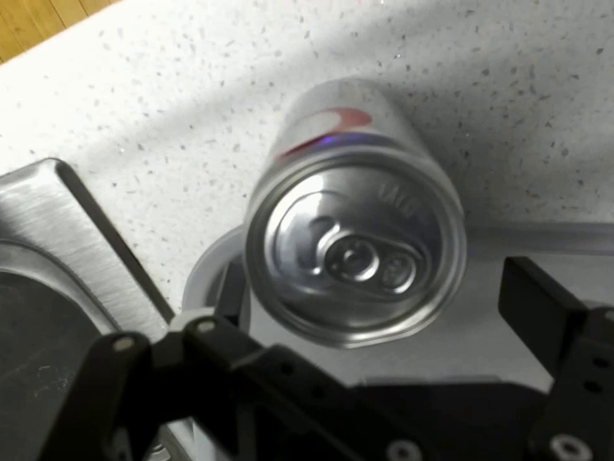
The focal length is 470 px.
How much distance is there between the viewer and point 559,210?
219mm

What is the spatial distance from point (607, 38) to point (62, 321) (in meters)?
0.312

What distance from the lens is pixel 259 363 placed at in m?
0.094

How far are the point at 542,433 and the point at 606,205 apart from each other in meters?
0.177

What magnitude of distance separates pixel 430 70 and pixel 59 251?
19.8 cm

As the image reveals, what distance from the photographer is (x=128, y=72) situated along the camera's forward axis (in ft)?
0.650

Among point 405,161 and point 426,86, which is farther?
point 426,86

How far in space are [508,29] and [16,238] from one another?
24.6 cm

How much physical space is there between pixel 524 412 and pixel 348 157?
6.3cm

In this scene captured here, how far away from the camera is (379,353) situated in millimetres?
255

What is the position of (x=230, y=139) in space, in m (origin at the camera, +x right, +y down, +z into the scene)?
(-0.034, -0.041, 0.209)

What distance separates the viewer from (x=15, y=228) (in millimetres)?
231

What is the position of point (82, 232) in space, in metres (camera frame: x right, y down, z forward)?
(-0.113, 0.001, 0.230)

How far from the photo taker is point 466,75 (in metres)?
0.196

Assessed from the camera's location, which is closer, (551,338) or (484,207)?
(551,338)

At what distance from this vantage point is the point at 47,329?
0.290 metres

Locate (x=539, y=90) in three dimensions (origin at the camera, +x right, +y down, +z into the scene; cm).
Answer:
(9.5, -5.7, 19.7)

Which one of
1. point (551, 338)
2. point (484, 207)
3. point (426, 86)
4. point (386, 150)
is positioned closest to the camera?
point (386, 150)

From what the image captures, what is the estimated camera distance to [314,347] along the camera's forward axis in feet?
0.837

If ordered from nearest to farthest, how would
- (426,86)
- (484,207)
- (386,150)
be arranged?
(386,150) < (426,86) < (484,207)

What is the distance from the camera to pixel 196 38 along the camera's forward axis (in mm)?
192

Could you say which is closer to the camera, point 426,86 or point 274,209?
point 274,209

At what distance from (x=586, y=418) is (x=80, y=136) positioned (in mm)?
213
